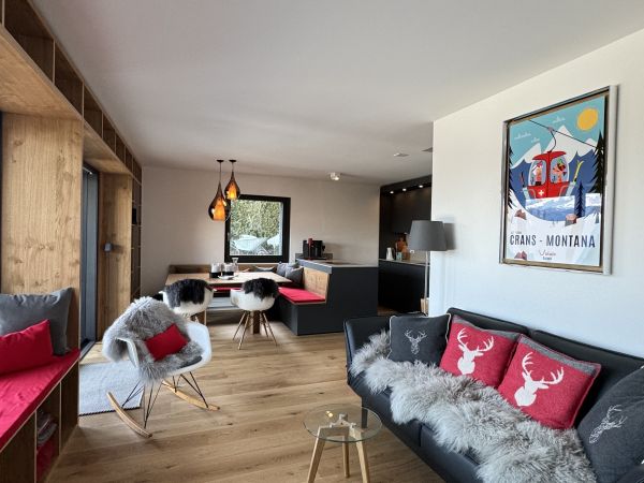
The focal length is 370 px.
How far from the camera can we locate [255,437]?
2.52m

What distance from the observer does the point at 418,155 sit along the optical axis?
5.03 metres

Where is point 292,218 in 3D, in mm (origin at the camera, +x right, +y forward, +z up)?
(-568, 7226, 446)

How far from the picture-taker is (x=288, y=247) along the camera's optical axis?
7205 millimetres

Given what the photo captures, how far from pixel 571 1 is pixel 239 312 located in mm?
5641

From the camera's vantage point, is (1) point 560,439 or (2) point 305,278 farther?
(2) point 305,278

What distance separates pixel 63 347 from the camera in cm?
243

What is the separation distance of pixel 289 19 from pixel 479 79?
144 cm

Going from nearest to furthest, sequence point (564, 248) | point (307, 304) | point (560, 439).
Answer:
point (560, 439) < point (564, 248) < point (307, 304)

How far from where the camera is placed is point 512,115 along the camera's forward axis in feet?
8.86

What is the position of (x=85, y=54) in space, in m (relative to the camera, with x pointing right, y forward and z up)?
(-1.50, 2.40, 1.19)

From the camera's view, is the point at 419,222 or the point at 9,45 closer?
the point at 9,45

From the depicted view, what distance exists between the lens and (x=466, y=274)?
312 cm

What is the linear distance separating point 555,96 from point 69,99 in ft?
10.6

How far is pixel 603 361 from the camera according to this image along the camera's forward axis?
189 cm

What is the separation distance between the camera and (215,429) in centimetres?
261

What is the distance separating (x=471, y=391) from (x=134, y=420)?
7.60 ft

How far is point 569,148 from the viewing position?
2.29 meters

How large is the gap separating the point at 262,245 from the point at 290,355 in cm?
324

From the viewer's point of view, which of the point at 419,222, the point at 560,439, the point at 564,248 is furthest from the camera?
the point at 419,222

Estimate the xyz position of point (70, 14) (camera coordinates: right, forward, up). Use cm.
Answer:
(-131, 197, 118)

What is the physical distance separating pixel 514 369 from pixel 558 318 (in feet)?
1.73

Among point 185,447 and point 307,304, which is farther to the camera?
point 307,304
